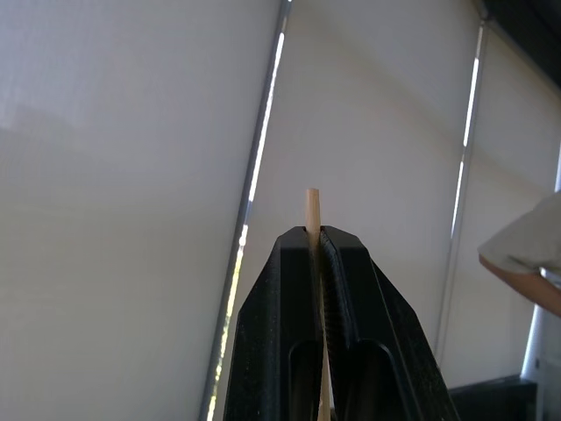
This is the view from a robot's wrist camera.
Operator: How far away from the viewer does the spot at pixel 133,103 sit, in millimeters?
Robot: around 586 millimeters
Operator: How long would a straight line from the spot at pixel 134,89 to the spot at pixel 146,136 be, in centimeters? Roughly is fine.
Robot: around 8 centimeters
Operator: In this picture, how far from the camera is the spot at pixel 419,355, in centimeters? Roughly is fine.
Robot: around 6 centimeters
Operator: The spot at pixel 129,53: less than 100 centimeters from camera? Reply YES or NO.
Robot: YES
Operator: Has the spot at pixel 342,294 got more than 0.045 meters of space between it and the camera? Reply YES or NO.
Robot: YES
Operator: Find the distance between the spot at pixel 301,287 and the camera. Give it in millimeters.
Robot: around 68 millimeters
